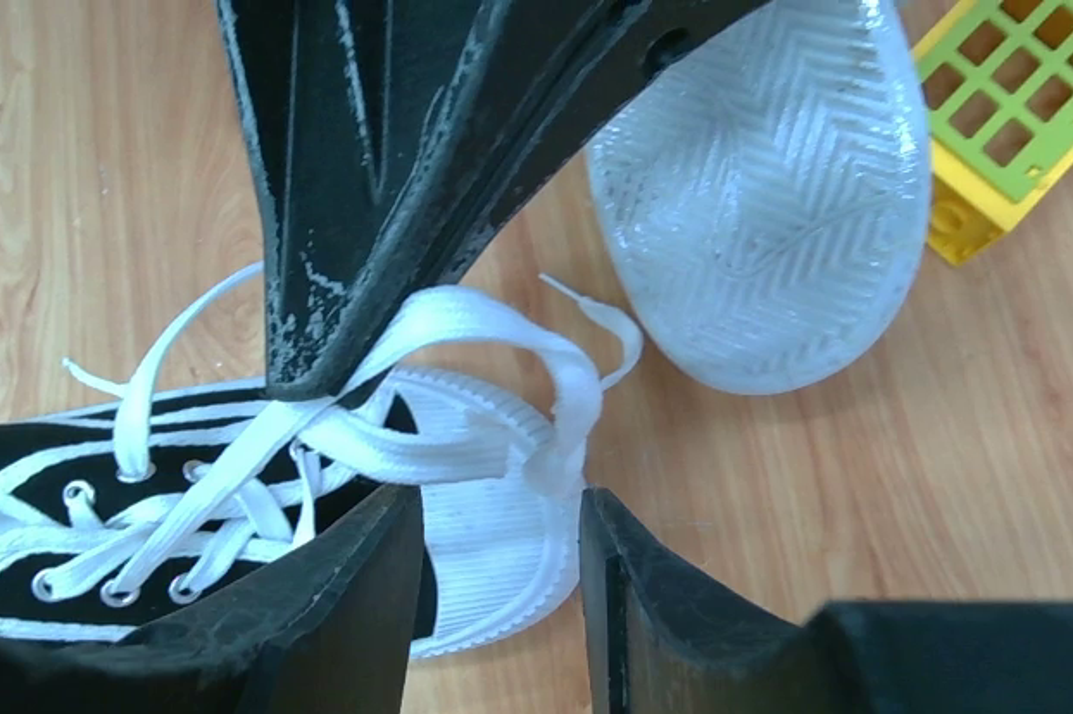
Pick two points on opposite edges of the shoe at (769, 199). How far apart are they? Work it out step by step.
Actual size: about 9.2 cm
Opposite edges: (607, 243), (929, 156)
Apparent size = sqrt((929 - 607)^2 + (243 - 156)^2) = 334 px
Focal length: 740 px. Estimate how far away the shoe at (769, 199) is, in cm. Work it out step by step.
Depth = focal length * actual size / apparent size = 740 * 9.2 / 334 = 20.4 cm
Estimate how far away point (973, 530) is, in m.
0.252
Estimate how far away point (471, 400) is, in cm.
22.3
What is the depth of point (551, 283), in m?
0.268
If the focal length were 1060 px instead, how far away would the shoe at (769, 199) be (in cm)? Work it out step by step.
Depth = focal length * actual size / apparent size = 1060 * 9.2 / 334 = 29.2 cm
